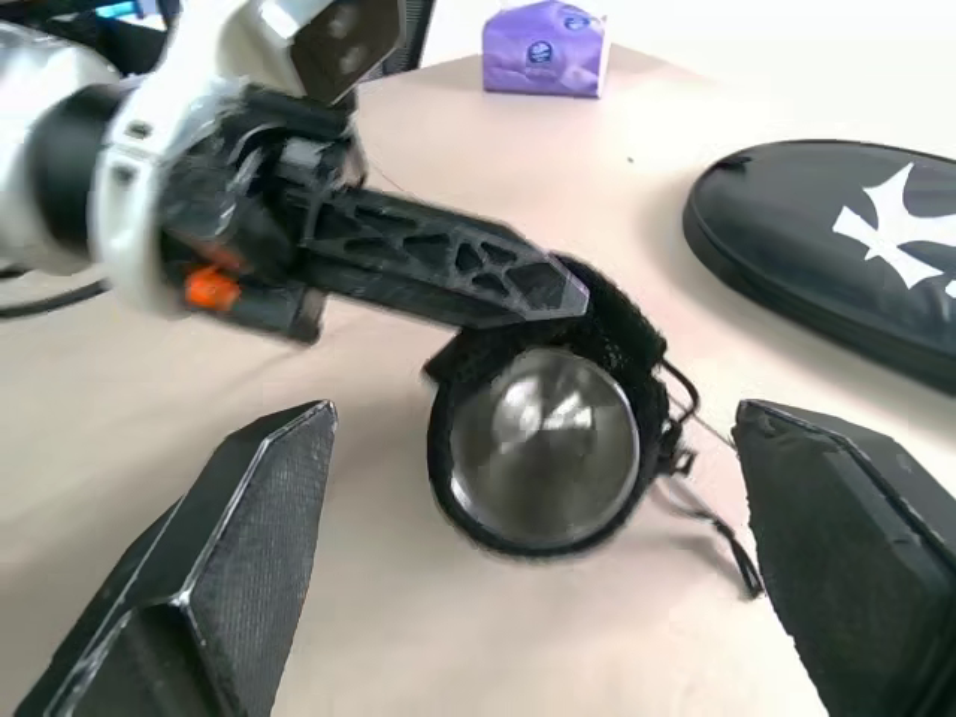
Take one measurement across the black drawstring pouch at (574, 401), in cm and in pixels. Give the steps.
Actual span ≈ 7.7 cm
Endpoints: (442, 511), (657, 333)
Apparent span = √((657 − 442)² + (511 − 333)²) = 279 px
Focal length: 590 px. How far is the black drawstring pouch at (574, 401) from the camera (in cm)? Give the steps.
Distance = focal length × actual span / apparent span = 590 × 7.7 / 279 = 16.3 cm
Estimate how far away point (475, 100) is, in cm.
57.0
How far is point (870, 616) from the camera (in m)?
0.064
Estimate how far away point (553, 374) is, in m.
0.163
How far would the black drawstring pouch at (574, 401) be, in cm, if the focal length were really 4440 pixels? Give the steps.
Distance = focal length × actual span / apparent span = 4440 × 7.7 / 279 = 122.5 cm
